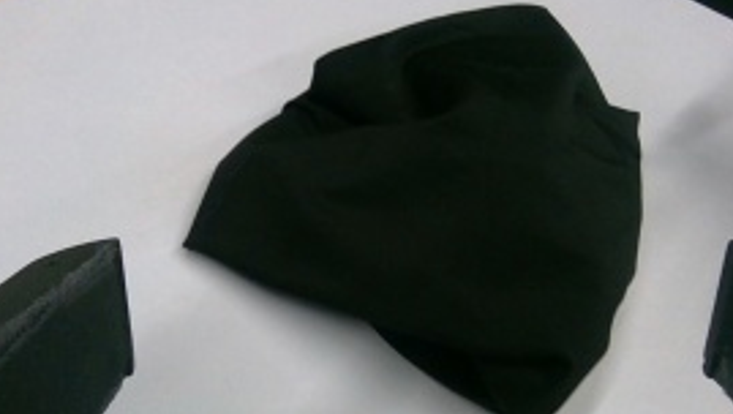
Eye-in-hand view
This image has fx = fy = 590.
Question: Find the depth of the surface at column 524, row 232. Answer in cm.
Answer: Around 23.0 centimetres.

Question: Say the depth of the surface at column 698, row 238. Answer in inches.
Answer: Around 13.1 inches.

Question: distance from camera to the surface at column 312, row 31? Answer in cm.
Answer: Around 39.4 centimetres.

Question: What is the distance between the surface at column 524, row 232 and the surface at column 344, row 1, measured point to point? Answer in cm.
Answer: Around 26.3 centimetres.

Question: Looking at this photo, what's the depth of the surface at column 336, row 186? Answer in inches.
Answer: Around 9.9 inches.

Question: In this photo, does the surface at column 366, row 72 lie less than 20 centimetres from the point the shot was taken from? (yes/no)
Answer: No.

